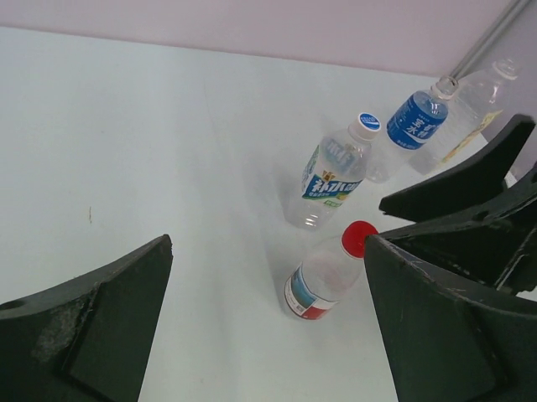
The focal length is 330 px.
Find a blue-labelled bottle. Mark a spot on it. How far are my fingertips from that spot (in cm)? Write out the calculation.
Where the fingertips would meet: pixel (267, 242), depth: about 14.9 cm
Blue-labelled bottle: pixel (420, 116), depth: about 47.6 cm
Forward = object depth - fingertip depth = 47.6 - 14.9 = 32.7 cm
Right of the fingertips: about 22.0 cm
Down from the fingertips: about -14.5 cm
Total distance = sqrt(forward^2 + right^2 + down^2) = sqrt(32.7^2 + 22.0^2 + (-14.5)^2) = 42.0 cm
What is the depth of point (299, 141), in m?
0.597
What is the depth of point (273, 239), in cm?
46.7
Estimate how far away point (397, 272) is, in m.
0.111
